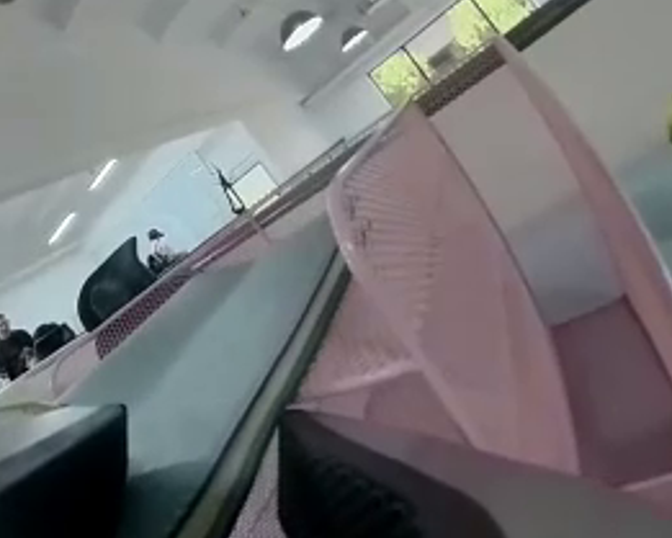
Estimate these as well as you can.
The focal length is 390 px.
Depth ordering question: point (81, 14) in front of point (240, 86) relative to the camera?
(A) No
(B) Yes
(B)
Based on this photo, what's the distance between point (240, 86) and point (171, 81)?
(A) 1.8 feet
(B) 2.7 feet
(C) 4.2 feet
(C)
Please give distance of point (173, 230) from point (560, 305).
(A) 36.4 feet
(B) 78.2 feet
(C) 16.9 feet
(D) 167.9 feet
(C)
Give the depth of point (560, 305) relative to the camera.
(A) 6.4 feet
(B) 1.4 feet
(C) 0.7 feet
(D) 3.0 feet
(B)
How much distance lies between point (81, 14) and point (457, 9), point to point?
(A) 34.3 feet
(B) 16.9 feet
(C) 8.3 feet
(B)
